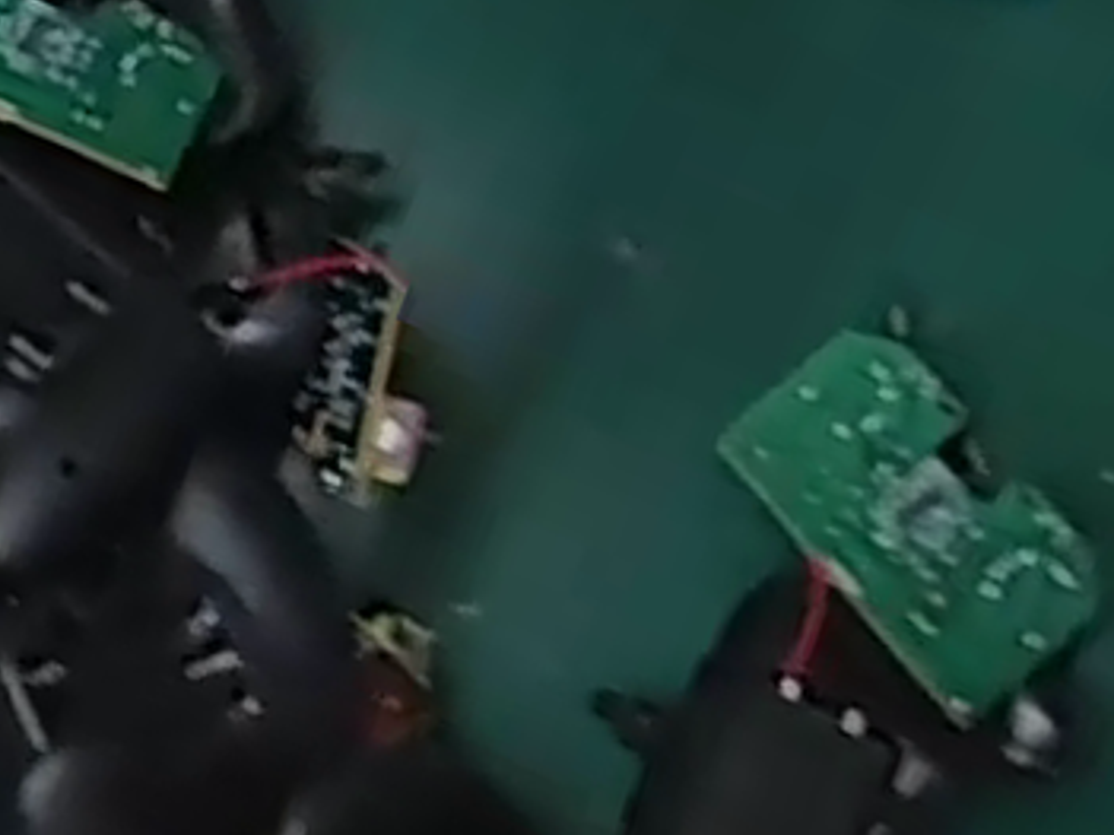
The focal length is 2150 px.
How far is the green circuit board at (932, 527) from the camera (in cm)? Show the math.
Endpoints: (789, 372), (1051, 665)
Physical size: about 9.9 cm
Size in the image = sqrt((1051 - 789)^2 + (665 - 372)^2) = 393 px
Depth = focal length * physical size / size in the image = 2150 * 9.9 / 393 = 54.2 cm
